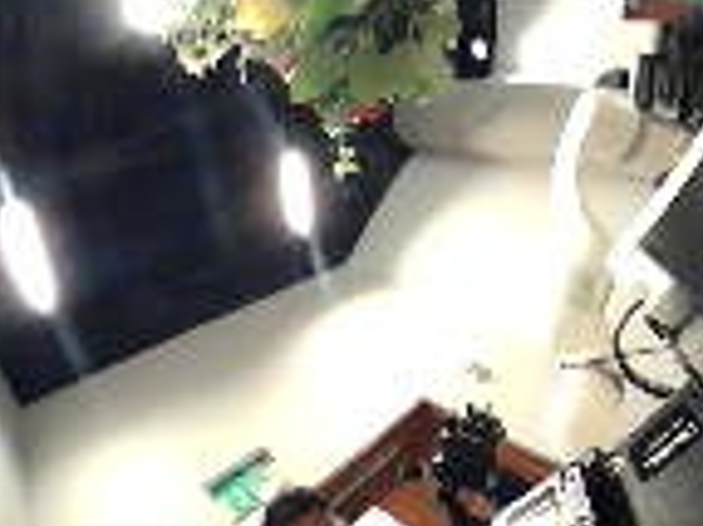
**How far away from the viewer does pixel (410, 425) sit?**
Relative to the camera, pixel (410, 425) sits at a depth of 1.86 m.

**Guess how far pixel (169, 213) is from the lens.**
From the viewpoint of this photo, pixel (169, 213) is 2.67 m away.

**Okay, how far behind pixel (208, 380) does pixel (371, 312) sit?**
Along the viewing axis, pixel (371, 312) lies beyond pixel (208, 380) by 0.47 m.

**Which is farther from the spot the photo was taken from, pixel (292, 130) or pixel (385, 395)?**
From the camera's viewpoint, the farther of pixel (292, 130) and pixel (385, 395) is pixel (292, 130).

